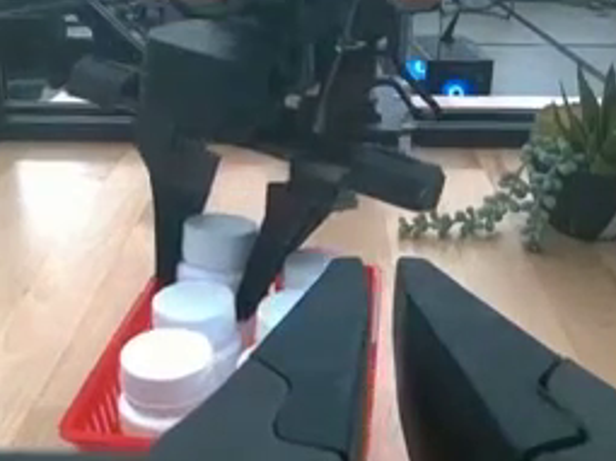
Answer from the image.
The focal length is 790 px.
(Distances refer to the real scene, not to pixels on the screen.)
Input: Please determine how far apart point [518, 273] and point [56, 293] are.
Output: 29.8 cm
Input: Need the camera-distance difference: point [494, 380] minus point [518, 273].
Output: -44.8 cm
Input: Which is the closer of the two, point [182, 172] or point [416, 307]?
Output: Point [416, 307]
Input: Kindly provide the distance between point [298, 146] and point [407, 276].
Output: 24.5 cm
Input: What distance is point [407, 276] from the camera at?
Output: 9.9 cm
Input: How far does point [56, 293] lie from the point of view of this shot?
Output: 49.1 cm
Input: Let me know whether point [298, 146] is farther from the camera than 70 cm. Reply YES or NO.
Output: NO
